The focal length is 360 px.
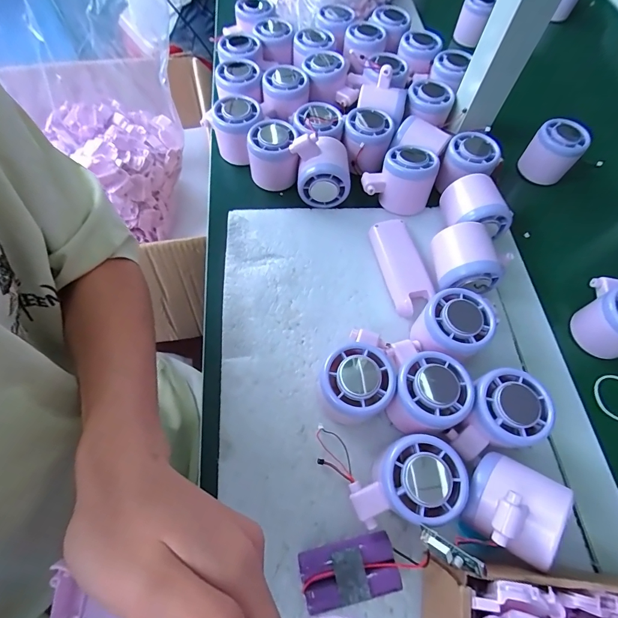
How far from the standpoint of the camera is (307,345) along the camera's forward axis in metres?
0.33

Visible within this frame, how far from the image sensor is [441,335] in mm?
286

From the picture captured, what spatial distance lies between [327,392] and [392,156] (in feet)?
0.87

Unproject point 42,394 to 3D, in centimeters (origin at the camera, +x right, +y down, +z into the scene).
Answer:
(-16.0, 5.1, 21.6)

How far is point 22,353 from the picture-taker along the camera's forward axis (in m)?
0.20

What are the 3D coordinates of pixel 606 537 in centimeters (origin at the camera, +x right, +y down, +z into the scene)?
(22.6, 17.4, 27.3)

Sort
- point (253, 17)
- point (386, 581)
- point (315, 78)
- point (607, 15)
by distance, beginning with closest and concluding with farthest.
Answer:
point (386, 581)
point (315, 78)
point (253, 17)
point (607, 15)

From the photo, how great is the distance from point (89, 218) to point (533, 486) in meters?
0.37

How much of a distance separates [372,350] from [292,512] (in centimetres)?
13.5

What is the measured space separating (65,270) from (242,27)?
1.504ft

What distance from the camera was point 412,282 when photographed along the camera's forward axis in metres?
0.35

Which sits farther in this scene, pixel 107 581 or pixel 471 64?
pixel 471 64

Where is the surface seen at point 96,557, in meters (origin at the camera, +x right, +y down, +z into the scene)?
(-0.087, 0.102, 0.147)

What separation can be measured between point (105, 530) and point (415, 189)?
1.225 feet

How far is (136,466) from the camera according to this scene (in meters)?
0.19

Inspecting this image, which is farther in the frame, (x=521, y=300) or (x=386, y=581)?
(x=521, y=300)

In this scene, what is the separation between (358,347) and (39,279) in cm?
22.9

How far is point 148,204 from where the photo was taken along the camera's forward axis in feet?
1.84

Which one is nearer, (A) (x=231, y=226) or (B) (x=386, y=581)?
(B) (x=386, y=581)

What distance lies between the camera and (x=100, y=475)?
0.18 meters

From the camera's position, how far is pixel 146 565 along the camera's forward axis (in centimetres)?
14.4

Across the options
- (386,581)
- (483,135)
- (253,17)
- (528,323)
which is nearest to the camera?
(386,581)

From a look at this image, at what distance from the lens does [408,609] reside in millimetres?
245
